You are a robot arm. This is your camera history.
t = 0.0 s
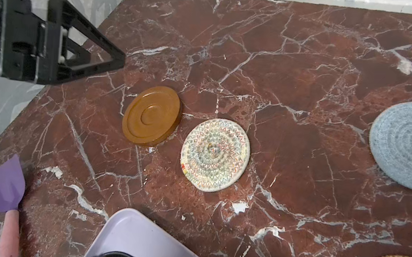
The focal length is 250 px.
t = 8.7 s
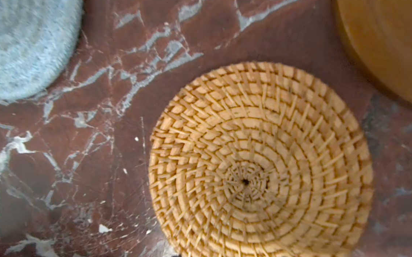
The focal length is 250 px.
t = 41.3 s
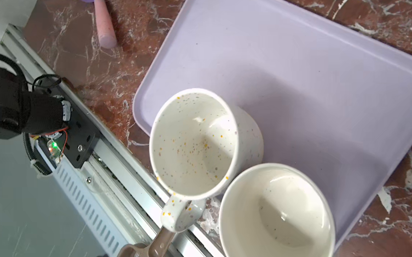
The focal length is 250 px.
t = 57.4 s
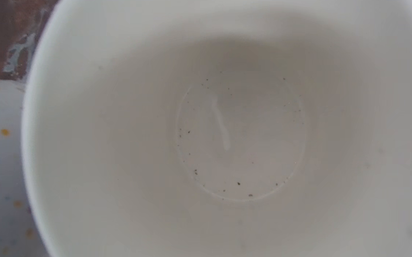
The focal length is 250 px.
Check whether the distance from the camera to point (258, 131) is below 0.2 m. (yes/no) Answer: yes
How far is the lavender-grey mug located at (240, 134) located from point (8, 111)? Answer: around 0.09 m
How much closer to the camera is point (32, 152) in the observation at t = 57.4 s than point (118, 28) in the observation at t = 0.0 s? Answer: 0.57 m
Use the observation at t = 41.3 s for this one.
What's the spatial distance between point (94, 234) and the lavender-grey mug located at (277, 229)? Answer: around 0.28 m
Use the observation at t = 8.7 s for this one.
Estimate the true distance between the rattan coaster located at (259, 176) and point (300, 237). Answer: around 0.03 m
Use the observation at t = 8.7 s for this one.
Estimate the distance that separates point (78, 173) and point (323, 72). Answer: around 0.14 m
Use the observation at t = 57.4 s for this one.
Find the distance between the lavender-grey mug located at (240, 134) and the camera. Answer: around 0.13 m
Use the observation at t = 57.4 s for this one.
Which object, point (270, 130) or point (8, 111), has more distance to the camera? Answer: point (270, 130)
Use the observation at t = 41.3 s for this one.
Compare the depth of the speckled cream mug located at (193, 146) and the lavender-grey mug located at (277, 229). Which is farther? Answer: the speckled cream mug
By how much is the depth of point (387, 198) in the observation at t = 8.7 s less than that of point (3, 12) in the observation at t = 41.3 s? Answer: 0.49 m
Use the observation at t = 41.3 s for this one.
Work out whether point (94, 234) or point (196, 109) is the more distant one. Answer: point (94, 234)
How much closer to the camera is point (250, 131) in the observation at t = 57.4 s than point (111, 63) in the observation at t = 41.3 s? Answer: 0.30 m
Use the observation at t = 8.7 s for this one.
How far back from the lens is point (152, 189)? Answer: around 0.13 m
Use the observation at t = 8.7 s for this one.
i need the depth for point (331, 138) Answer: around 0.10 m
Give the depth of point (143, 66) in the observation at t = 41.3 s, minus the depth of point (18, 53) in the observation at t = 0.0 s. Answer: 0.19 m
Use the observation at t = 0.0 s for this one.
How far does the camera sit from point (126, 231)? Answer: around 0.35 m
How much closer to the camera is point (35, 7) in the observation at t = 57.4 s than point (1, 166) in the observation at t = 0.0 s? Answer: 0.32 m
